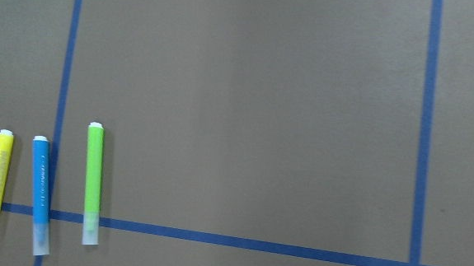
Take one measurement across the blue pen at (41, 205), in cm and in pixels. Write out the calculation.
Physical size ≈ 13.3 cm
Edges: (41, 136), (41, 254)
Apparent size = 254 − 136 = 118 px
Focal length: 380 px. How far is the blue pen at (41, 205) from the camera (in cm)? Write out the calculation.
Depth = focal length × physical size / apparent size = 380 × 13.3 / 118 = 42.8 cm
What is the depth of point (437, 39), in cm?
36.4
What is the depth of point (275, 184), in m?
0.383
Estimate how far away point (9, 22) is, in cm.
46.5
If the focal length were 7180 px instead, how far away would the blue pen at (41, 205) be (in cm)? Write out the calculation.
Depth = focal length × physical size / apparent size = 7180 × 13.3 / 118 = 809.3 cm
